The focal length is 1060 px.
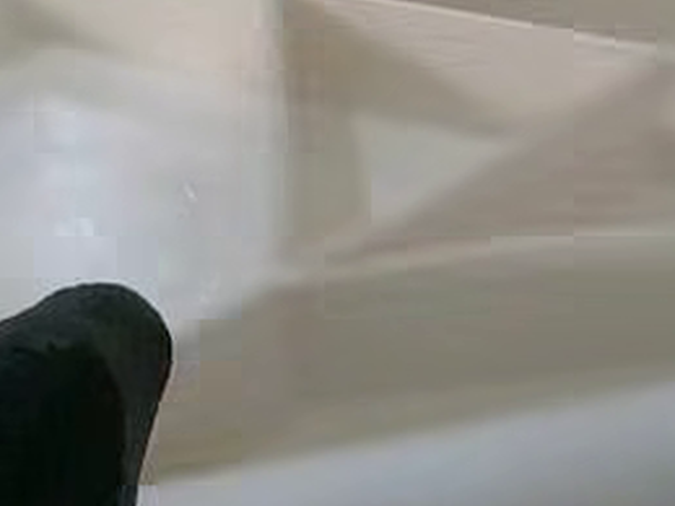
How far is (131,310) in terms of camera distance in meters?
0.100

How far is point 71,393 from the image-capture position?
0.082m

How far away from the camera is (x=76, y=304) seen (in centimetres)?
9.5

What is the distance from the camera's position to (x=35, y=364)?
0.080m

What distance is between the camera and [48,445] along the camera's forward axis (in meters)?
0.077
